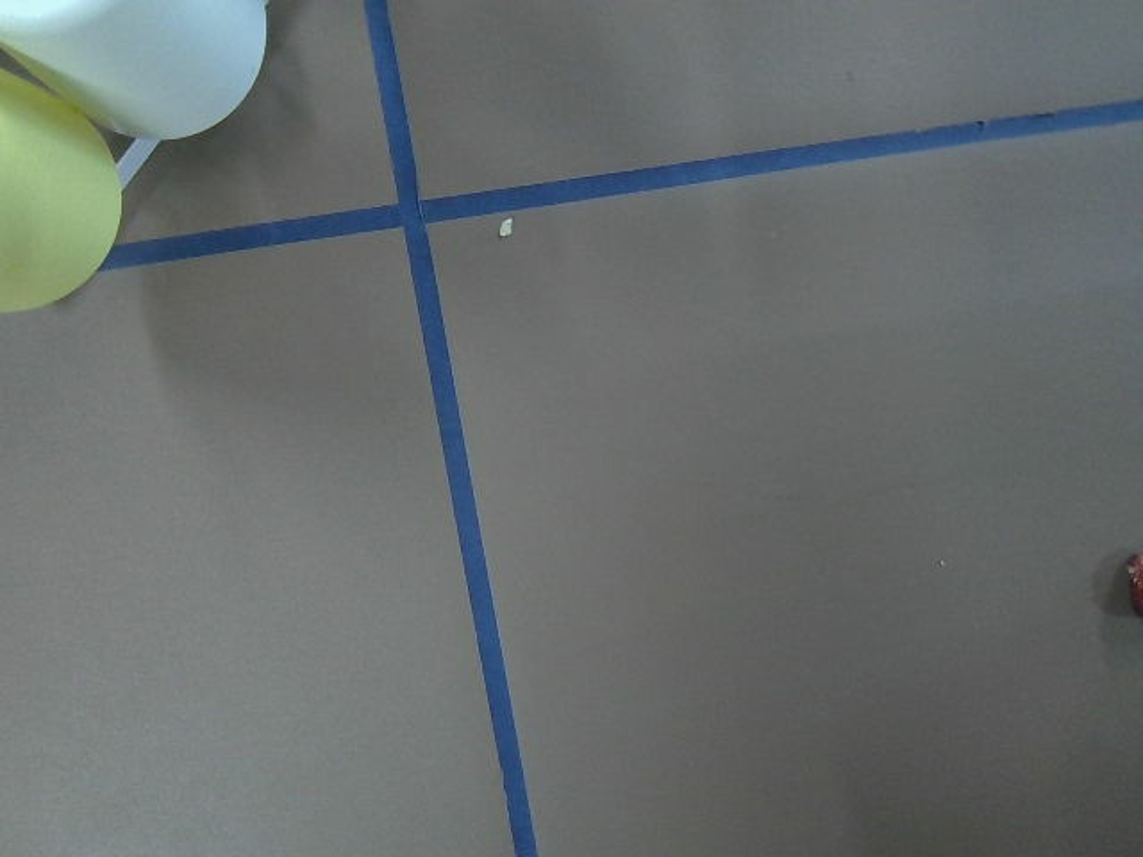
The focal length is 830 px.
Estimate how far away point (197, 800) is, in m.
0.367
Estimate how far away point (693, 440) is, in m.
0.382
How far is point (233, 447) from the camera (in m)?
0.360
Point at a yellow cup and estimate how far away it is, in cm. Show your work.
Position in the image: (61, 197)
Edges: (60, 100), (60, 297)
Apparent size = 297 − 100 = 197 px
Physical size ≈ 6.0 cm
Depth = focal length × physical size ÷ apparent size = 830 × 6.0 ÷ 197 = 25.3 cm
